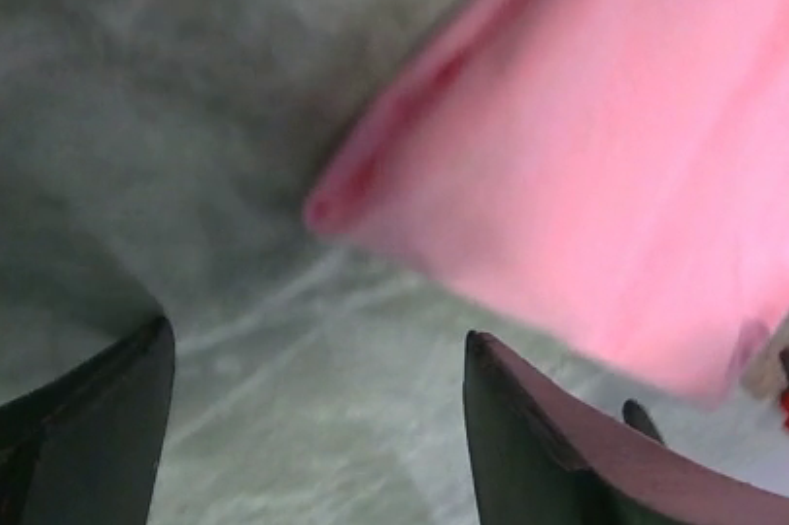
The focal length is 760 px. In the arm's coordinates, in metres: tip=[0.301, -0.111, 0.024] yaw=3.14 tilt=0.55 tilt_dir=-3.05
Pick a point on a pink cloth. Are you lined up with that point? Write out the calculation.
Pink cloth: pixel (720, 59)
Spot straight below the gripper: (278, 288)
Gap right in the image ≈ 0.103 m
Gap up in the image ≈ 0.029 m
Image right, in the arm's axes = (cos(yaw), sin(yaw)) = (cos(3.14), sin(3.14)) = (-1.000, 0.002)
Image up, in the arm's axes = (-sin(yaw), cos(yaw)) = (-0.002, -1.000)
Move = gap right × image right + gap up × image up = 0.103 × (-1.000, 0.002) + 0.029 × (-0.002, -1.000) = (-0.103, -0.029) m
Goal = tip + move = (0.301, -0.111) + (-0.103, -0.029) = (0.198, -0.140) m
Distance to move = √((-0.103)² + (-0.029)²) = 0.107 m
Lined up (within 0.02 m)? 0.107 ≥ 0.02, so no
